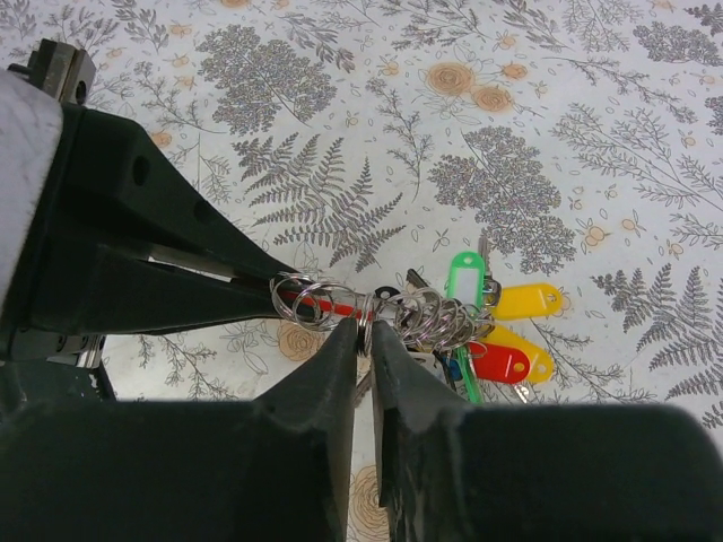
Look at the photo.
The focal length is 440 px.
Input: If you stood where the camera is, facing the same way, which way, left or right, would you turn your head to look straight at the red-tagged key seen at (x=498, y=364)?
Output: right
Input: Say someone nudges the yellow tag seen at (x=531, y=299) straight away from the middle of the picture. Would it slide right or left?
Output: right
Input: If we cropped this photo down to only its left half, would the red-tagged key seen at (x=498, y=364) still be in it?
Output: no
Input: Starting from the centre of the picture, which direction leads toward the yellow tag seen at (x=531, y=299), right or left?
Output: right
